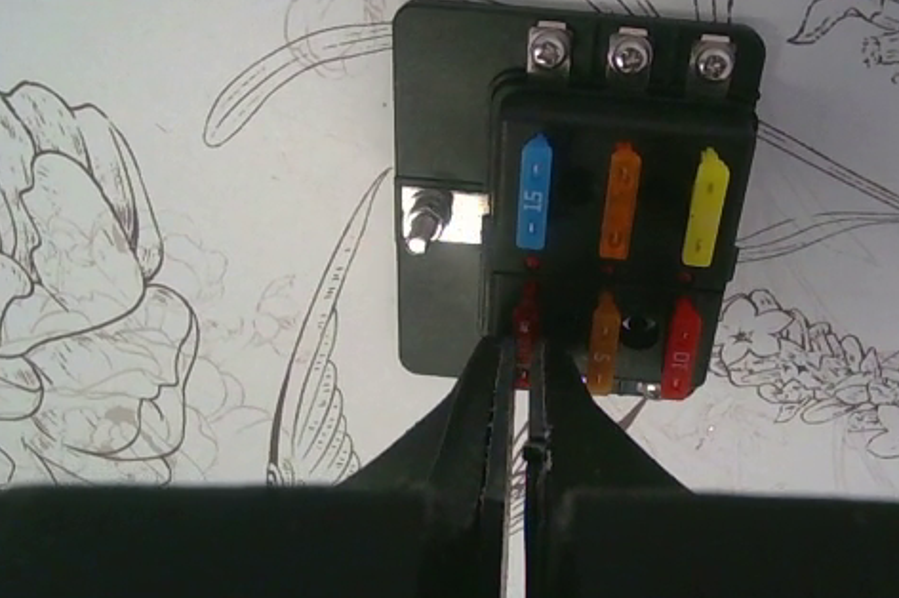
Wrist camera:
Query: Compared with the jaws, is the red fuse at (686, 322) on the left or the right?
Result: right
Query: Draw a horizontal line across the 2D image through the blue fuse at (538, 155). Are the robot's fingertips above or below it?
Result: below
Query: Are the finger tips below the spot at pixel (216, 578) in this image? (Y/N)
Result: N
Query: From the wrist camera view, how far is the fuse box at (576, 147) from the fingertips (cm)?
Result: 4.4
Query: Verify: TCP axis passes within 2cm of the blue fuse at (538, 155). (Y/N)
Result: N
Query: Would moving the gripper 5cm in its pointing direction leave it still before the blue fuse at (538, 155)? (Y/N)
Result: N
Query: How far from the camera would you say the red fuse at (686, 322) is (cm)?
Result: 15.0
